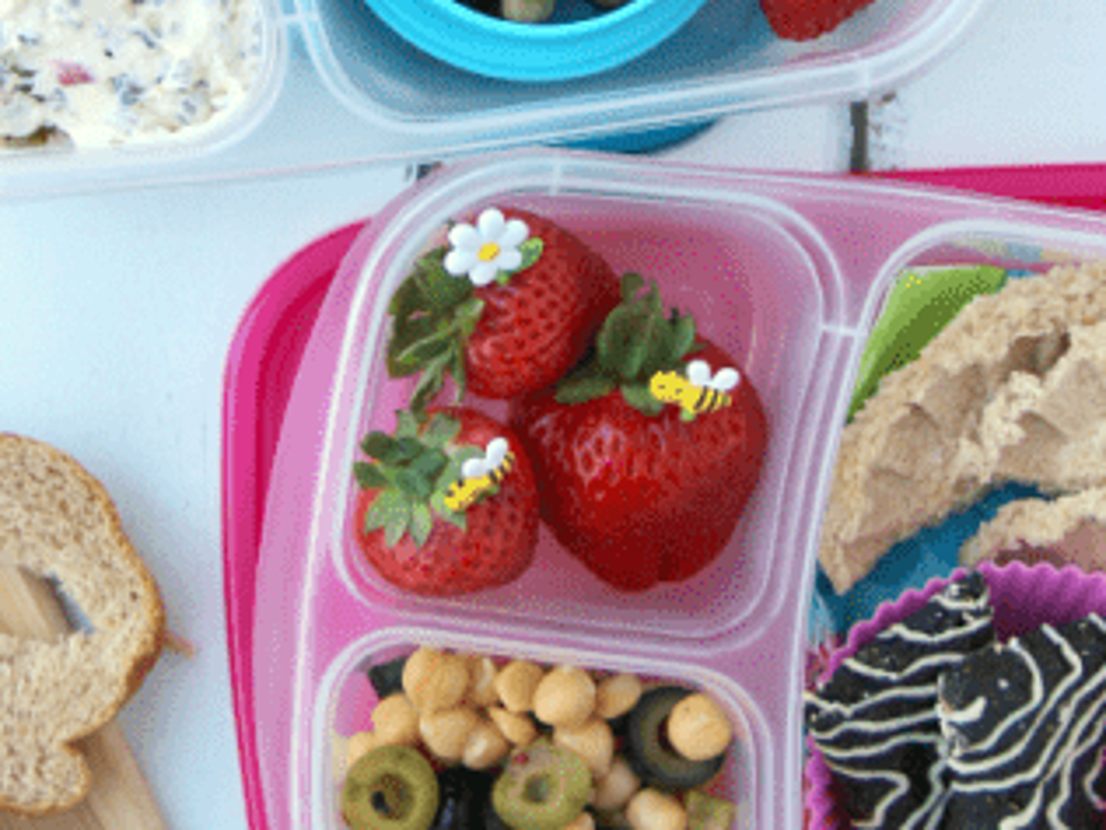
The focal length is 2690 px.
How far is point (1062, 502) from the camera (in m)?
0.503
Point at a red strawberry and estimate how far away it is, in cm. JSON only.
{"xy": [645, 446], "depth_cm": 50.2}
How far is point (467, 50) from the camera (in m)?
0.524
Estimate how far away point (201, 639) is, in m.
0.555
